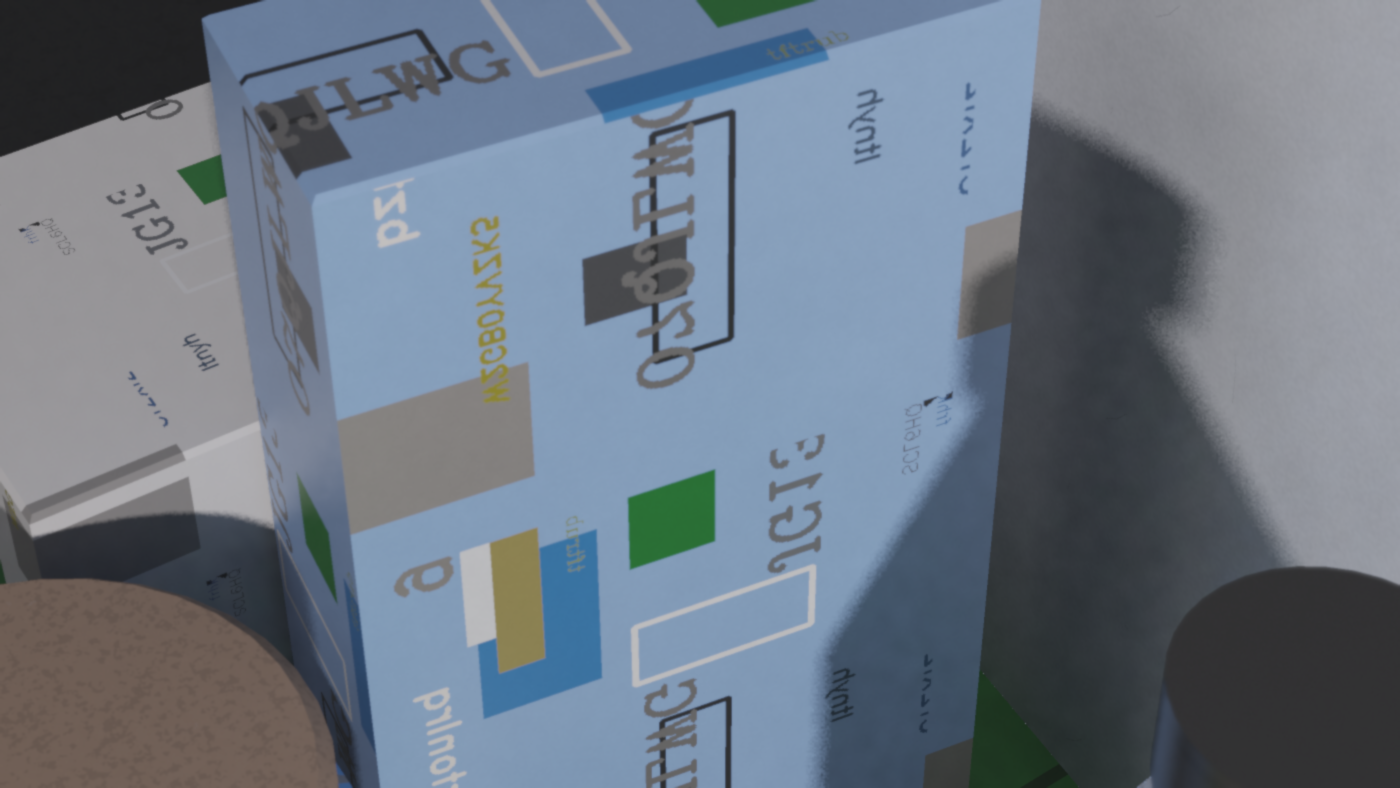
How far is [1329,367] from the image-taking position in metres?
0.37

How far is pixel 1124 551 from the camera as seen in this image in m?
0.44

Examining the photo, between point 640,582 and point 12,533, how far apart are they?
8.2 centimetres

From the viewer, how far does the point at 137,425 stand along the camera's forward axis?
380mm

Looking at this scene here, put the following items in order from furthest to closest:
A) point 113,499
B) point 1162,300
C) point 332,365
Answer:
point 1162,300 > point 113,499 > point 332,365

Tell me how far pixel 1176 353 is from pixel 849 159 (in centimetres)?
8.4

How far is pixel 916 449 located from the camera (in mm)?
379

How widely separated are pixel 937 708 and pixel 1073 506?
1.87 inches

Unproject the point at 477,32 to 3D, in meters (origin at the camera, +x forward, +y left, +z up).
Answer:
(0.332, 0.025, 0.041)

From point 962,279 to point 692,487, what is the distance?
0.04 m

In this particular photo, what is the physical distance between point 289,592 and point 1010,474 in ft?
0.41

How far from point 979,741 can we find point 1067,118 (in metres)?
0.12

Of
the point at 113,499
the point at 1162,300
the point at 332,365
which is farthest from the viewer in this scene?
the point at 1162,300

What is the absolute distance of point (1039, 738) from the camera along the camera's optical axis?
487 mm

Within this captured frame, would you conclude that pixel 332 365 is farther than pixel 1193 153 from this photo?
No

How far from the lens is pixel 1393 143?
345mm

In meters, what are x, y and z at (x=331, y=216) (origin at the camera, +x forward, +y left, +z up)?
(0.312, 0.039, 0.019)

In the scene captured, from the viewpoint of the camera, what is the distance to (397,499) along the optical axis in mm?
344

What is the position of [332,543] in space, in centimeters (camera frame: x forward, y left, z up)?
(35.6, 4.4, -1.8)

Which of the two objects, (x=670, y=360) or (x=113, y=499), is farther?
(x=113, y=499)

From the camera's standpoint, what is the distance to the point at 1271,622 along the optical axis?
0.27m

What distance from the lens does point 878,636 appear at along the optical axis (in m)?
0.40
